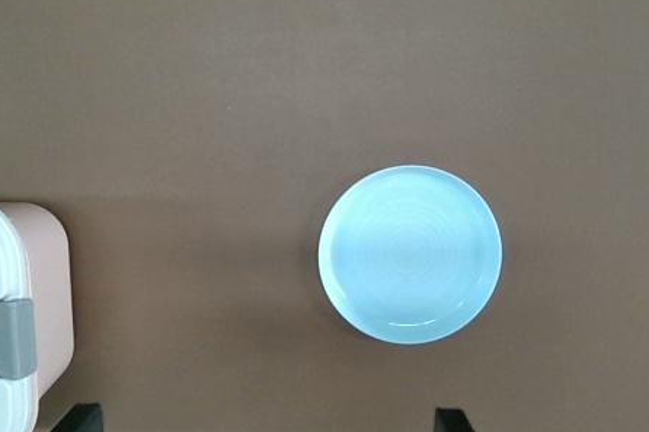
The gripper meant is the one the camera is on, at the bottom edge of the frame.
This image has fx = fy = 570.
How far are you from the blue plate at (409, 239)? Measure from the fingertips. A rough figure will do. Tell me briefly.
It's 435 mm.
